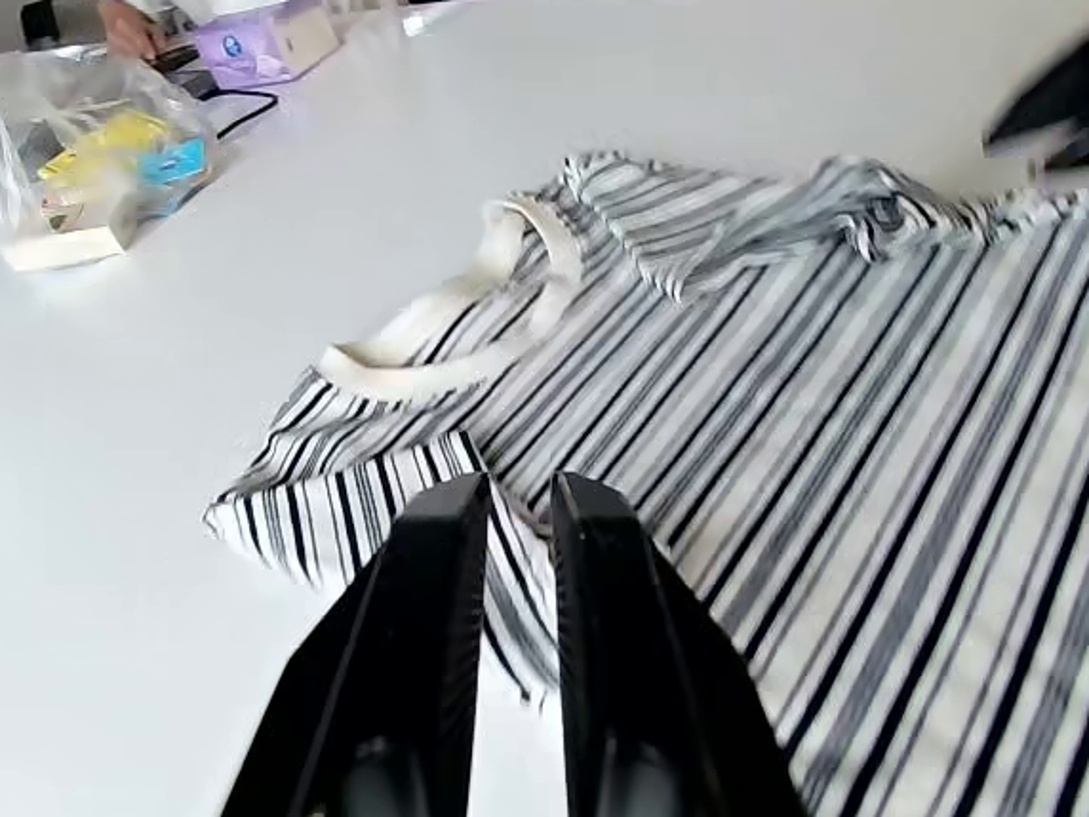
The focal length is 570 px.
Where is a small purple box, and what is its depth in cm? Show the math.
Location: (259, 46)
Opposite edges: (206, 64), (331, 25)
Size in the image = sqrt((331 - 206)^2 + (64 - 25)^2) = 131 px
Physical size ≈ 15.6 cm
Depth = focal length * physical size / size in the image = 570 * 15.6 / 131 = 67.9 cm
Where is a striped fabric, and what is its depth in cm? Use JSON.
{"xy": [857, 389], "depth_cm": 20.9}
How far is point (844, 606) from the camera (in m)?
0.17
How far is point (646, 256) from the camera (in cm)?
29.2
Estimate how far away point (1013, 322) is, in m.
0.21
